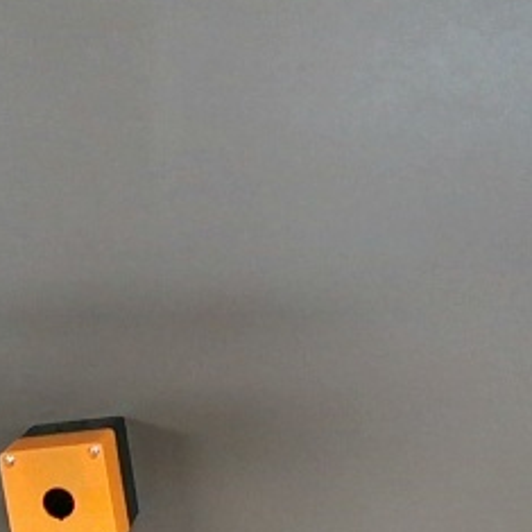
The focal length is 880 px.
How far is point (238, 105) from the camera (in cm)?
61.9
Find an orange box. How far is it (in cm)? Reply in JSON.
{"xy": [69, 481], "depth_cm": 58.5}
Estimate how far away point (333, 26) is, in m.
0.611
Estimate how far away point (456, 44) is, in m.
0.610
